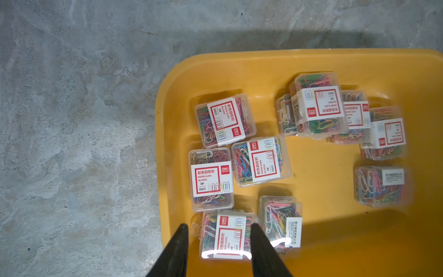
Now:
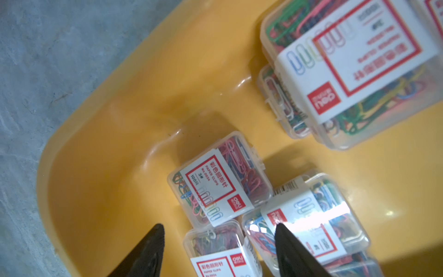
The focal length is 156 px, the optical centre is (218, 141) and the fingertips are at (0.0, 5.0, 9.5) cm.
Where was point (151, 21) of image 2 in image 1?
[235, 39]
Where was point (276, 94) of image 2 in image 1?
[285, 109]
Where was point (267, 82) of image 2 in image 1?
[283, 102]
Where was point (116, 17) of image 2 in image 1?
[216, 22]
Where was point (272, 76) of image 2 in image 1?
[287, 100]
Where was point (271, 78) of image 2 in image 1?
[286, 101]
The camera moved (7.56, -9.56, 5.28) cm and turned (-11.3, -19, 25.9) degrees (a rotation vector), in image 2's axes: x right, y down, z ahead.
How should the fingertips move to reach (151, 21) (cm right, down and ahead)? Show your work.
Same point in image 1: (235, 39)
Lens distortion: small
Corrected for the turn = (235, 39) rotated by (11.3, 19, -25.9) degrees = (230, -27)
Disparity in x = 230 − 151 = 79 px
Pixels from centre = 230 − 218 = 12 px
Depth = (focal length × move right − pixels from centre × move ahead) / disparity = (156 × 7.56 − 12 × 5.28) / 79 = (1179.36 − 63.36) / 79 = 1116 / 79 = 14.1 cm
Right of the camera ≈ -6.2 cm
Down from the camera ≈ -10.2 cm
Offset = (right, down, depth) − fingertips = (-6.2, -10.2, 14.1) − (0.0, 5.0, 9.5) = (-6.2, -15.2, 4.6) cm
Between the fingers? no
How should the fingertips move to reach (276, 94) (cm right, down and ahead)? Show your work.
Same point in image 1: (285, 109)
Lens distortion: small
Corrected for the turn = (285, 109) rotated by (11.3, 19, -25.9) degrees = (330, 15)
Disparity in y = 15 − 94 = -79 px
Pixels from centre = 15 − 141 = -126 px
Depth = (focal length × move down − pixels from centre × move ahead) / disparity = (156 × (-9.56) − (-126) × 5.28) / (-79) = (-1491.36 − (-665.28)) / (-79) = -826.08 / (-79) = 10.5 cm
Right of the camera = (x − centre x) × depth / focal length = (276 − 218) × 10.5 / 156 = 3.9 cm
Down from the camera = (y − centre y) × depth / focal length = (94 − 141) × 10.5 / 156 = -3.2 cm
Offset = (right, down, depth) − fingertips = (3.9, -3.2, 10.5) − (0.0, 5.0, 9.5) = (3.9, -8.2, 1.0) cm
Between the fingers? no
